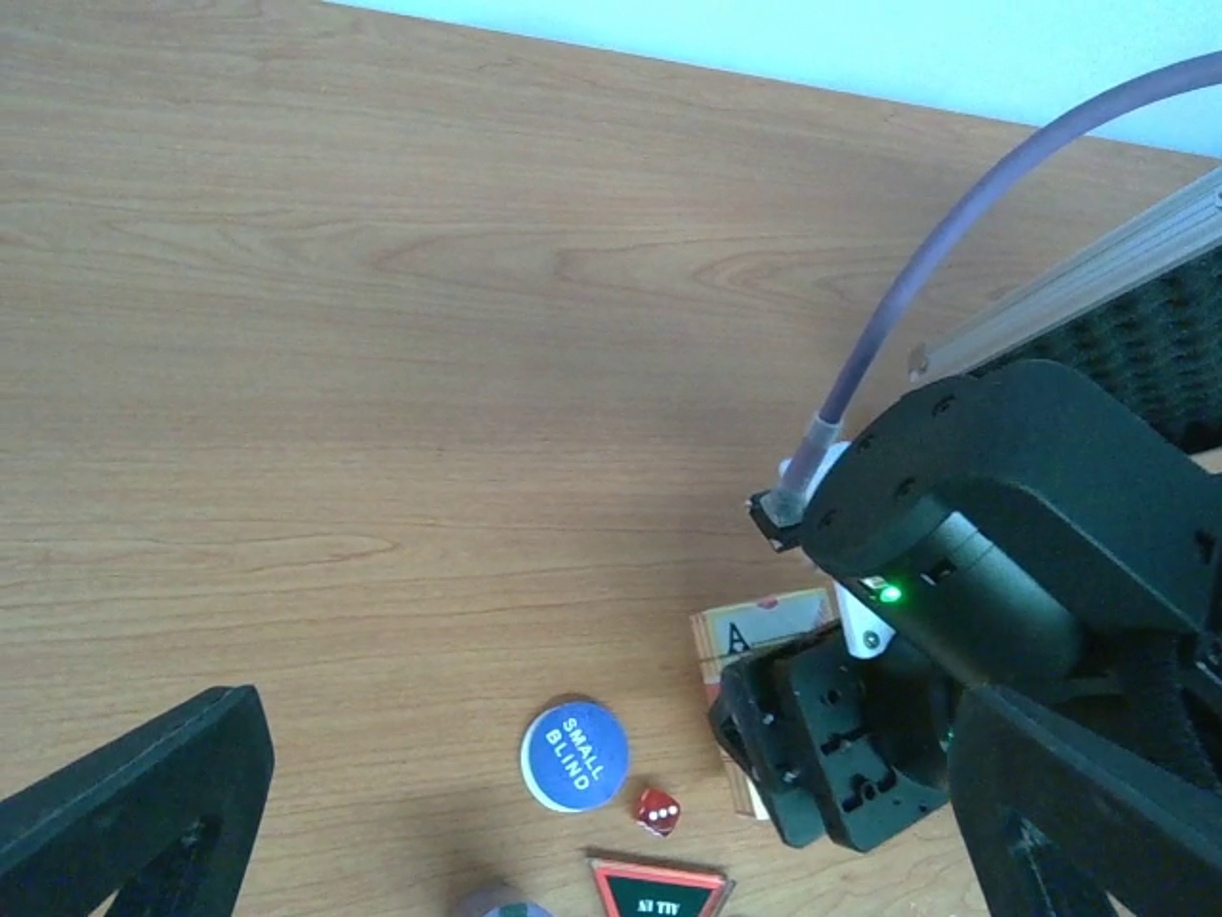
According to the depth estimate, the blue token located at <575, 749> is 0.343 m from the camera.
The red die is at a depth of 0.335 m.
